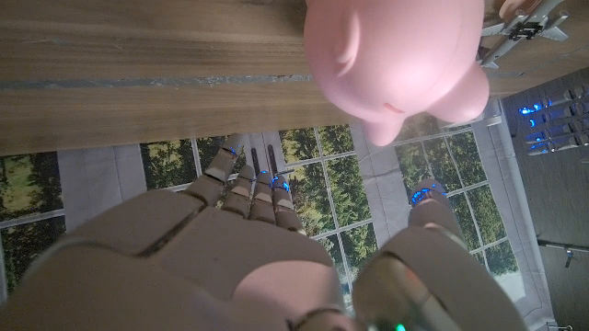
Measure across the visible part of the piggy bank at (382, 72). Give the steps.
Actual size ≈ 12.3 cm
Endpoints: (311, 72), (483, 72)
Size in the image = 483 - 311 = 172 px
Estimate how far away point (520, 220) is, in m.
0.789
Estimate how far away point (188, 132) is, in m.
0.456
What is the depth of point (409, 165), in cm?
69.4
